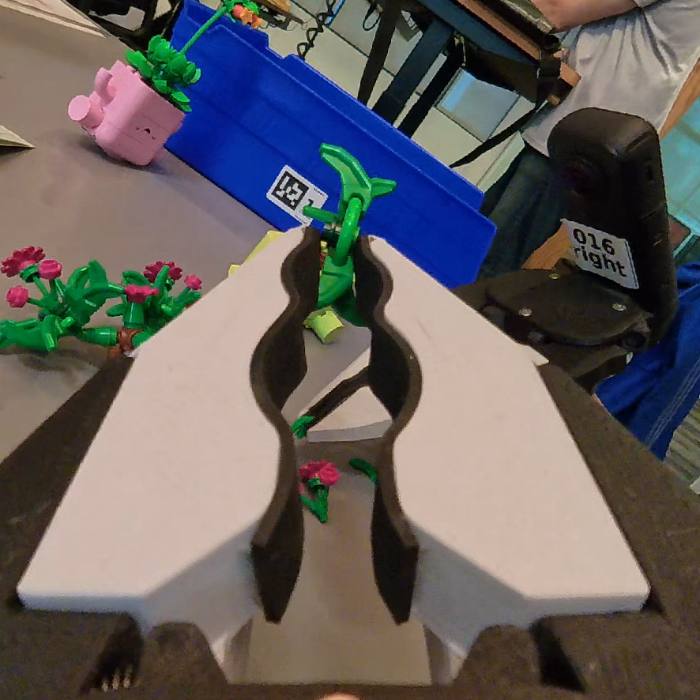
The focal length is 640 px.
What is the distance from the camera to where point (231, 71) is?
1.462 ft

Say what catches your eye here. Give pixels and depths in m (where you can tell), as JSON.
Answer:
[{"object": "green leafy stem", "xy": [343, 242], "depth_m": 0.140}, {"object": "blue bin", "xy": [321, 176]}]

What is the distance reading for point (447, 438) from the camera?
0.083 metres

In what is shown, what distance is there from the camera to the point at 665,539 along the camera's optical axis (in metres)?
0.072

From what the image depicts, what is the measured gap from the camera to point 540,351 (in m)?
0.272

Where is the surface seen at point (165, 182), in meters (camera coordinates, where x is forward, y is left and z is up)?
(0.428, 0.126, 0.118)

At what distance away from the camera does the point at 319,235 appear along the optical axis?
0.429ft

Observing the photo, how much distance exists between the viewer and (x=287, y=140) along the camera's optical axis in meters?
0.459

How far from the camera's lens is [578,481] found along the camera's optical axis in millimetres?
78

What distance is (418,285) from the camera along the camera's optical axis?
0.113 metres
